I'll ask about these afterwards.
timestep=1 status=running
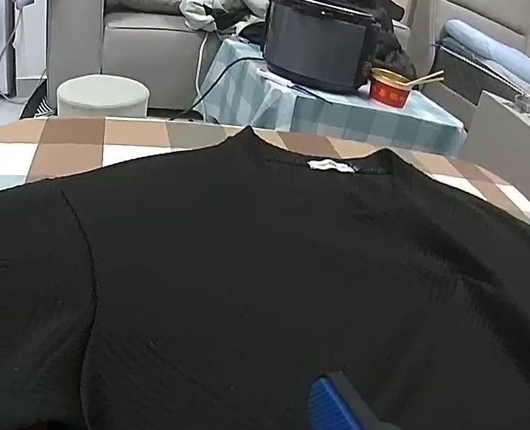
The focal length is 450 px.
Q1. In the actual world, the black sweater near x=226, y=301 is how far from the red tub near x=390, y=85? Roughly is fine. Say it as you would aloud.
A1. One hundred nine centimetres

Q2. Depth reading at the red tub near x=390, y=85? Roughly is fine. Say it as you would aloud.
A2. One hundred twenty centimetres

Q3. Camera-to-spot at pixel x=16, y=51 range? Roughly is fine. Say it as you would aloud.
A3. One hundred sixty-nine centimetres

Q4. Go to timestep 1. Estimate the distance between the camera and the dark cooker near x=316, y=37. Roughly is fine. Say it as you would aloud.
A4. One hundred nine centimetres

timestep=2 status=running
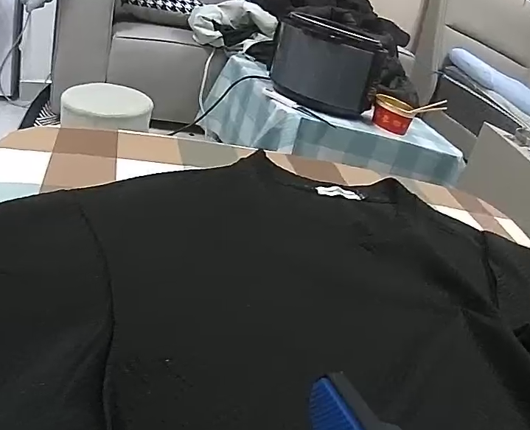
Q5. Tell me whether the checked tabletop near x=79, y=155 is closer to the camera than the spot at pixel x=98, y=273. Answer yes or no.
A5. No

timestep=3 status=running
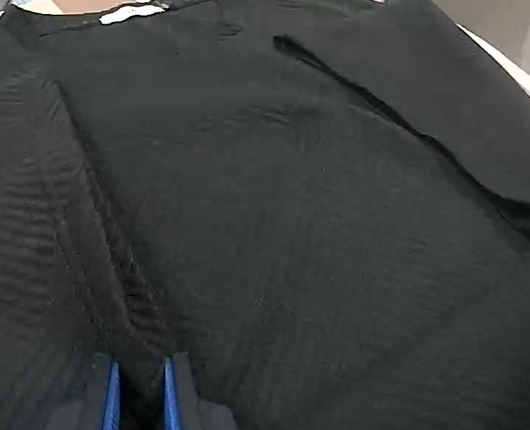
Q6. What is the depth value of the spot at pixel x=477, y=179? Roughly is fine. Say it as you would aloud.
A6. Twenty-three centimetres

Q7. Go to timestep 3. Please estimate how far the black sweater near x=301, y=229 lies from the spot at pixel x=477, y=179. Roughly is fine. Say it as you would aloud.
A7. Twelve centimetres

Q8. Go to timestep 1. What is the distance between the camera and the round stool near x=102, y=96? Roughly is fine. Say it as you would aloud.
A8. One hundred thirty-four centimetres

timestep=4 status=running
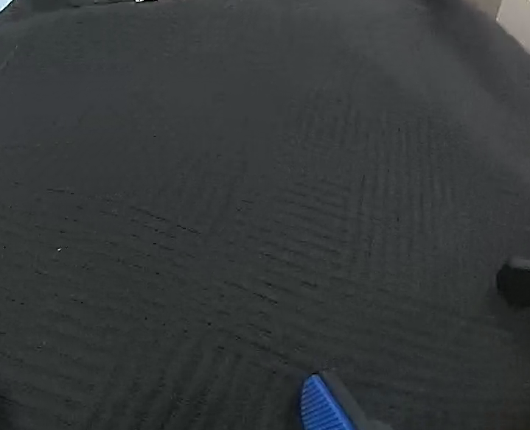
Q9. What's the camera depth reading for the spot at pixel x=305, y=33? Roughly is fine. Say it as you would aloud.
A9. Twenty-eight centimetres

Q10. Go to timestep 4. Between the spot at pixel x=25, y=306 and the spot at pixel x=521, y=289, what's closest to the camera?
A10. The spot at pixel x=25, y=306

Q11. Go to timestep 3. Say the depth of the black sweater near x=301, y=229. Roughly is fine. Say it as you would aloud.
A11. Eighteen centimetres

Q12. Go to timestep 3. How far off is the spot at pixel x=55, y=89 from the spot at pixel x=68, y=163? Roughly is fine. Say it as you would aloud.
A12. Seven centimetres

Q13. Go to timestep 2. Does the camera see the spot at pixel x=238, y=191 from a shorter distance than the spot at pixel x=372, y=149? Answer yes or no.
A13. Yes

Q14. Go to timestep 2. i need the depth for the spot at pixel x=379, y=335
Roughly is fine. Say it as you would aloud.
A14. Thirty centimetres

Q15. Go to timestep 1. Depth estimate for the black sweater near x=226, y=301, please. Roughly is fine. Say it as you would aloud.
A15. Twenty-six centimetres

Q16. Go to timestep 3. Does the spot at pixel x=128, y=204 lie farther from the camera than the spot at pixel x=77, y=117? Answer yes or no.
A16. No

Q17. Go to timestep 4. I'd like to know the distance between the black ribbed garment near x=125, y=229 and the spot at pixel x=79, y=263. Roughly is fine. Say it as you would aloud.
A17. Two centimetres

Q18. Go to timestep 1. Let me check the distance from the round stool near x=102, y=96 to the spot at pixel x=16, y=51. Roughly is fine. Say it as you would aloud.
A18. Seventy-four centimetres

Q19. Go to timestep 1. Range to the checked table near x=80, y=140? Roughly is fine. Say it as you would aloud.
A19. Forty centimetres

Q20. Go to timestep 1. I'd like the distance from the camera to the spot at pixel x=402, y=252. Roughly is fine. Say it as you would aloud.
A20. Thirty-six centimetres

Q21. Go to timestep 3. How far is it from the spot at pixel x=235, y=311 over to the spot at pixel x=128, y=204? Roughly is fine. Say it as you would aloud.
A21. Six centimetres

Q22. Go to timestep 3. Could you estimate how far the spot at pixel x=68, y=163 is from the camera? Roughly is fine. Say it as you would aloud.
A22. Eighteen centimetres

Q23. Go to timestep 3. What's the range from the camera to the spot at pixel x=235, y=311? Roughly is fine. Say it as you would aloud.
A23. Fifteen centimetres

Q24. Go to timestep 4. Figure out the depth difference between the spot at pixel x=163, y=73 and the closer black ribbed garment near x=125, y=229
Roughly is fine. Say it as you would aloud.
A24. Seven centimetres

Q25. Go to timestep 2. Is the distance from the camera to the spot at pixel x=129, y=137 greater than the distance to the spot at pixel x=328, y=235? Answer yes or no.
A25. Yes

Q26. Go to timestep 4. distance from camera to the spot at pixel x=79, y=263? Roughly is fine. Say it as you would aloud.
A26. Thirteen centimetres

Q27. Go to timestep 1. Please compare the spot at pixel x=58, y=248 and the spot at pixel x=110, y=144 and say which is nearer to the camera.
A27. The spot at pixel x=58, y=248

